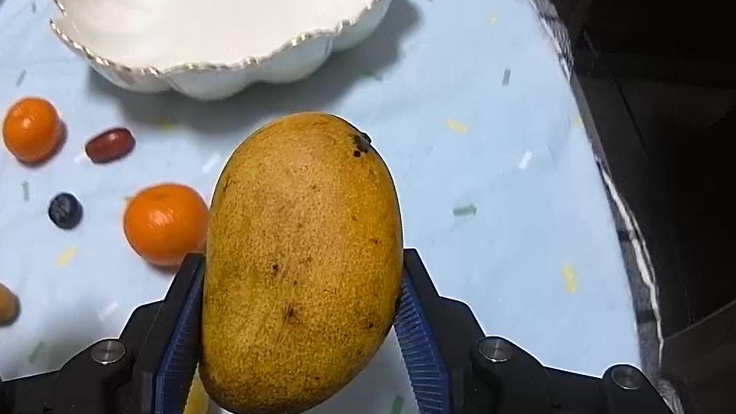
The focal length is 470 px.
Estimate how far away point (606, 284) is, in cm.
20.3
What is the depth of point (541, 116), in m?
0.27
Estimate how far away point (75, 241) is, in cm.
25.5
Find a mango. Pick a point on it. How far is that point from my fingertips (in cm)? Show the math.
Where the fingertips would meet: at (303, 268), depth ≈ 12.9 cm
Mango: at (302, 266), depth ≈ 9.4 cm
Forward = object depth − fingertip depth = 9.4 − 12.9 = -3.5 cm
Right of the fingertips ≈ -0.1 cm
Down from the fingertips ≈ -1.0 cm
Straight-line distance = √(forward² + right² + down²) = √((-3.5)² + (-0.1)² + (-1.0)²) = 3.6 cm
